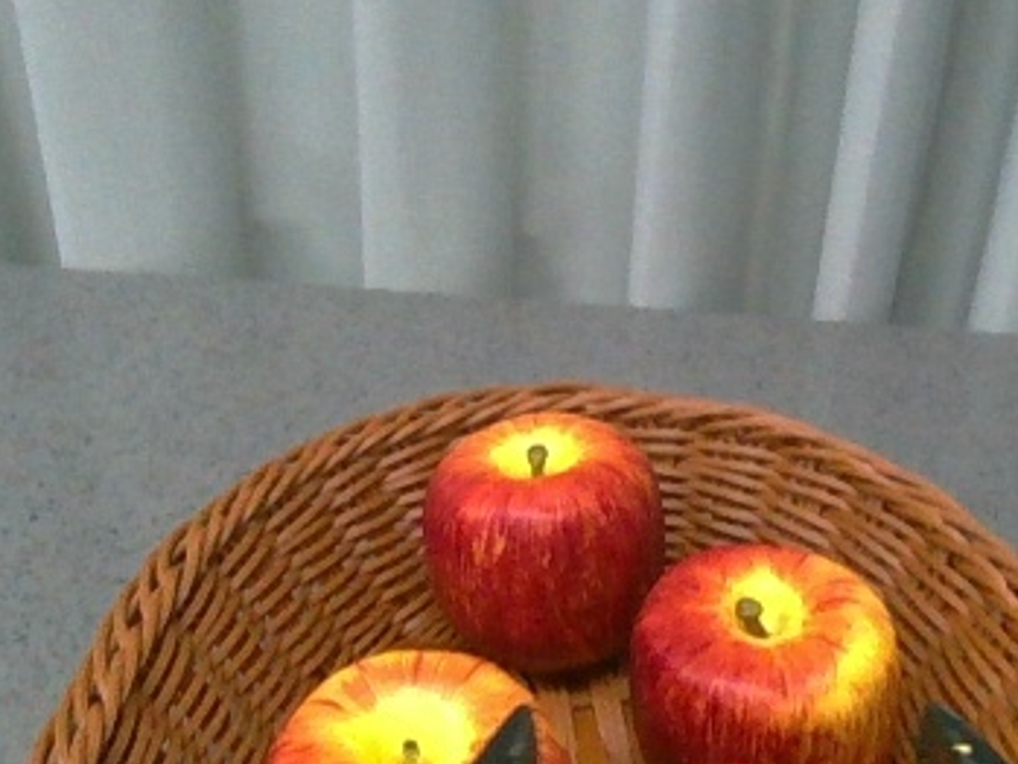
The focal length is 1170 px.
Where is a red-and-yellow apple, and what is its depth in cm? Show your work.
Pixel: (762, 642)
Endpoints: (630, 649), (896, 680)
Size in pixels = √((896 − 630)² + (680 − 649)²) = 268 px
True size ≈ 6.4 cm
Distance from the camera = focal length × true size / size in pixels = 1170 × 6.4 / 268 = 27.9 cm
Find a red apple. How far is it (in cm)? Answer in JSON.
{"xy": [386, 736], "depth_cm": 24.1}
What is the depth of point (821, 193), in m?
0.612
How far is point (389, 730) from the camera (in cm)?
24.2
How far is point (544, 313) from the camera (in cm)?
61.2
